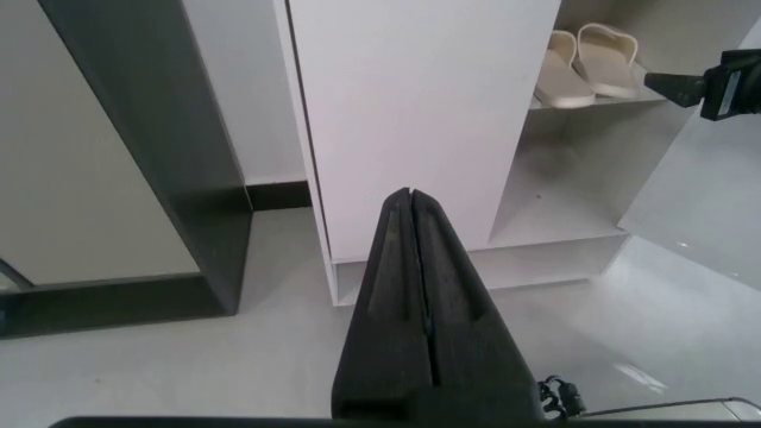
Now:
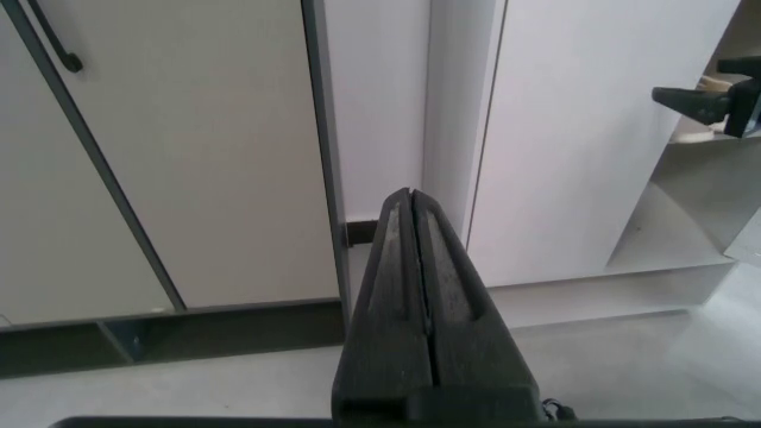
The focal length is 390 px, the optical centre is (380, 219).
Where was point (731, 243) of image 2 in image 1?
[624, 214]
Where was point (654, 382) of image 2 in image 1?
[536, 353]
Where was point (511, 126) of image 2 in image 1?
[334, 94]
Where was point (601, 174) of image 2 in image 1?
[458, 145]
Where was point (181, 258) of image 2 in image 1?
[1, 238]
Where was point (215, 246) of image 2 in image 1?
[36, 226]
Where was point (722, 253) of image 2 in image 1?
[615, 225]
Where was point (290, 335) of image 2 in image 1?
[167, 308]
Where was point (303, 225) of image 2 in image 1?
[129, 203]
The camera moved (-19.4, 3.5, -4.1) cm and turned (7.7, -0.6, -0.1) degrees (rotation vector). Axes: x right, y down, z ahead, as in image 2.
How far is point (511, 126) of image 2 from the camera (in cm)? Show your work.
Same point in image 1: (334, 94)
Lens distortion: small
With the camera's turn undone = (334, 94) rotated by (-7.7, 0.6, 0.1) degrees = (340, 150)
Disparity in x = 340 − 511 = -171 px
Pixels from centre = 340 − 380 = -40 px
Depth = (focal length × move right − pixels from centre × move ahead) ÷ disparity = (390 × (-19.4) − (-40) × (-4.1)) ÷ (-171) = (-7566 − 164) ÷ (-171) = -7730 ÷ (-171) = 45.2 cm
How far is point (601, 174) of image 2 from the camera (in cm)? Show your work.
Same point in image 1: (458, 145)
Lens distortion: small
With the camera's turn undone = (458, 145) rotated by (-7.7, 0.6, 0.1) degrees = (461, 198)
Disparity in x = 461 − 601 = -140 px
Pixels from centre = 461 − 380 = 81 px
Depth = (focal length × move right − pixels from centre × move ahead) ÷ disparity = (390 × (-19.4) − 81 × (-4.1)) ÷ (-140) = (-7566 − (-332.1)) ÷ (-140) = -7233.9 ÷ (-140) = 51.7 cm
